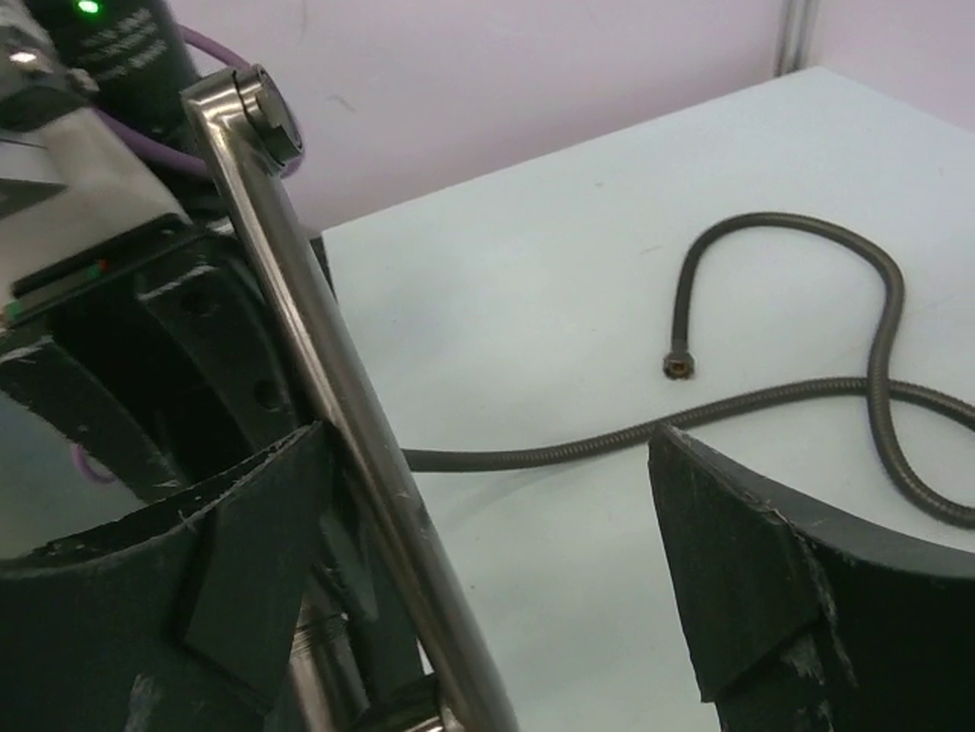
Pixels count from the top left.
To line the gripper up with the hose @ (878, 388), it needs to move 0.273 m to the right.
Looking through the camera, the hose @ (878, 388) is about 0.417 m away.
